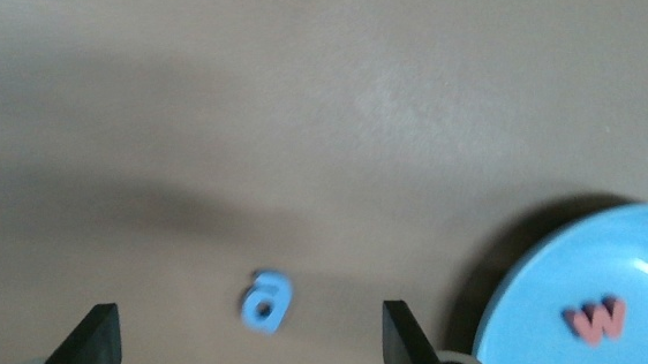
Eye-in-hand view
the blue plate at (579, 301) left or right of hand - Right
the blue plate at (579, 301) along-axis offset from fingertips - 104mm
